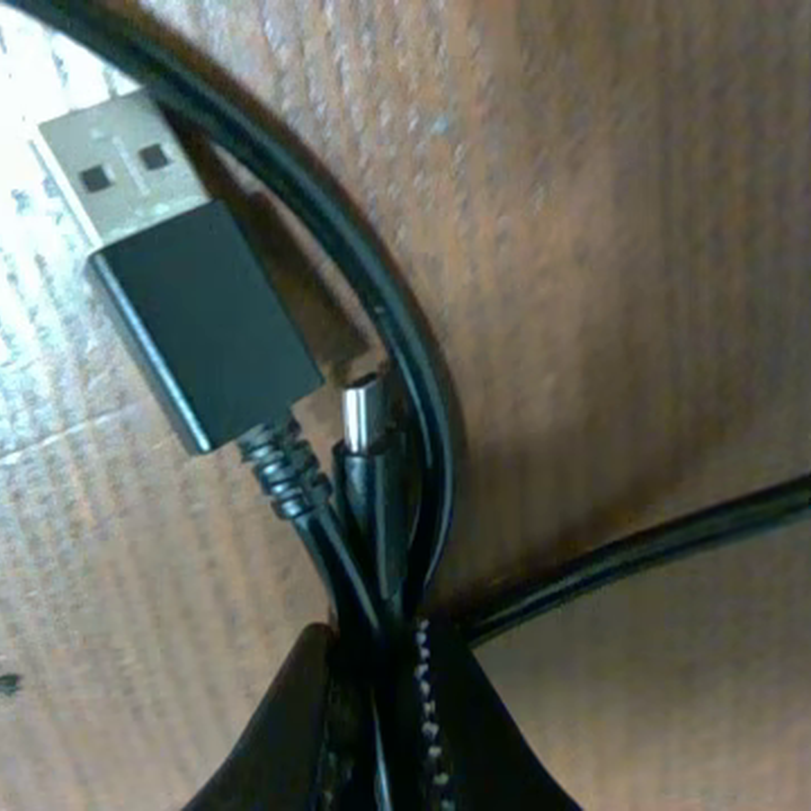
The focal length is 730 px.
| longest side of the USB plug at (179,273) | 1.3 inches |
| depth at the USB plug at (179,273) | 2.8 inches |
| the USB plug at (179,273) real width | 0.6 inches |
